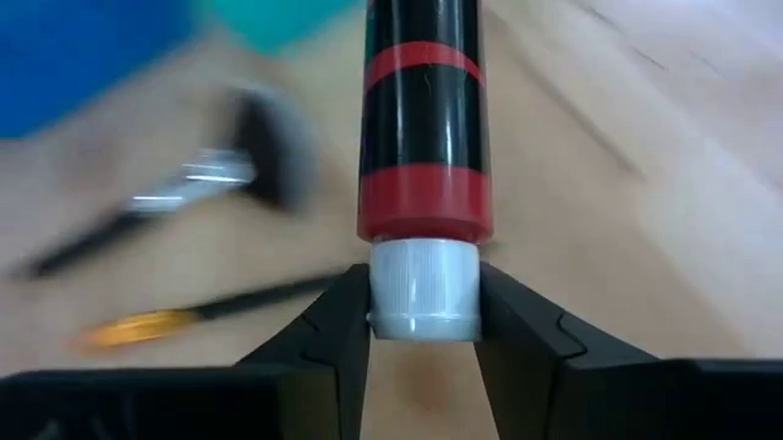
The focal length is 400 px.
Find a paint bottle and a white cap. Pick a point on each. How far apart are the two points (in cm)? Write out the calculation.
Paint bottle: pixel (425, 183), depth ≈ 9.0 cm
White cap: pixel (422, 268), depth ≈ 8.9 cm
Gap in the image plane ≈ 1.9 cm
Depth gap = 9.0 − 8.9 = 0.1 cm
Straight-line distance = √(gap in the image plane² + depth gap²) = √(1.9² + 0.1²) = 1.9 cm
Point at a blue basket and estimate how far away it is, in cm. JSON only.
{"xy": [77, 43], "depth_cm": 19.0}
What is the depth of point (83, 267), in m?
0.191
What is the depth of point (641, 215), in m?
0.150
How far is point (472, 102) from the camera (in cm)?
9.8
